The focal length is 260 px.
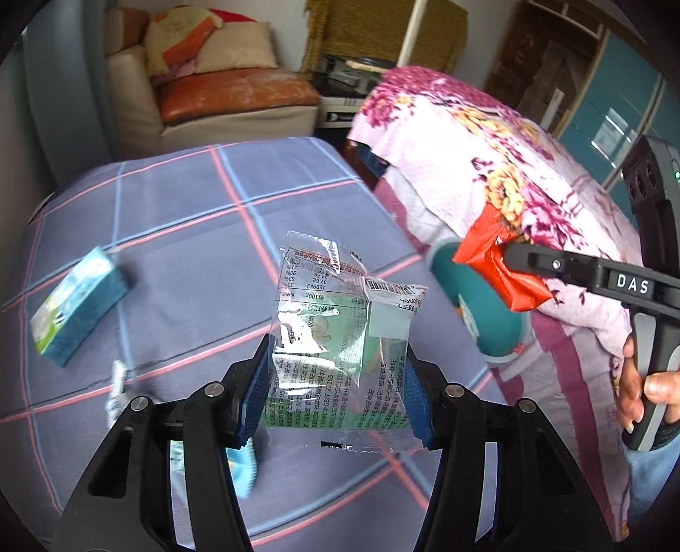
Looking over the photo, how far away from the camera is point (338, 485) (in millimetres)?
156

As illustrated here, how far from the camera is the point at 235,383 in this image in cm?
8.0

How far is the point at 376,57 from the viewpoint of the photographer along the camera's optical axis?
1.250 m

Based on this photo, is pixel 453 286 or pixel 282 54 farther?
pixel 282 54

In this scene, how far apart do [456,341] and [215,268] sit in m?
0.260

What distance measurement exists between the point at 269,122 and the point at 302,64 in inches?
27.96

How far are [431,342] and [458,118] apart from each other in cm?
57.6

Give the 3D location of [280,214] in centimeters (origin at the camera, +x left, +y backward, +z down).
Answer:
(6.1, -30.0, -7.3)

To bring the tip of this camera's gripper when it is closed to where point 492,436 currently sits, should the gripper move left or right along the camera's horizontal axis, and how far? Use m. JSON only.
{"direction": "right", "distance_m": 0.051}

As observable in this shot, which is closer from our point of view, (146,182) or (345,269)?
(345,269)

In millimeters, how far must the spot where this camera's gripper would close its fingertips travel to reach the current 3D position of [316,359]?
34

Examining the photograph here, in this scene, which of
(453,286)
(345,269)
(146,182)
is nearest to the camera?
(345,269)

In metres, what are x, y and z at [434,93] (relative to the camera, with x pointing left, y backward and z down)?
(-0.285, -0.559, -0.513)

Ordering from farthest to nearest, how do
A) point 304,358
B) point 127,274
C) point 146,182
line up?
point 146,182, point 127,274, point 304,358

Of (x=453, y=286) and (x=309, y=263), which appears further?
(x=453, y=286)

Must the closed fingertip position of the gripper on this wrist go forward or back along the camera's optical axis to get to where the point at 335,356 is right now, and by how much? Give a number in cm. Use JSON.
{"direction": "back", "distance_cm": 3.3}

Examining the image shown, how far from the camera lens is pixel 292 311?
0.105 m

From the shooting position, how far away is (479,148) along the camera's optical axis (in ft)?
1.464

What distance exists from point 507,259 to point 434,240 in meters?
0.489

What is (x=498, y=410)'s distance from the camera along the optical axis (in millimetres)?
66

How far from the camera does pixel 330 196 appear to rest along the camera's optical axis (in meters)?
0.336

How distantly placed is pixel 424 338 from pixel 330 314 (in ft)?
0.578

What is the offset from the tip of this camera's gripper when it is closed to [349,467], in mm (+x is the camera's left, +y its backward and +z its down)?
(-14, -35, 116)

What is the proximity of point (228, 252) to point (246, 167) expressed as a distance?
0.528ft

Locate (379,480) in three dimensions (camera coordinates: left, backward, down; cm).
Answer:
(-3.8, -16.2, 16.7)

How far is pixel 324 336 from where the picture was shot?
0.099 meters

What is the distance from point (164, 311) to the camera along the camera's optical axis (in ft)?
0.675
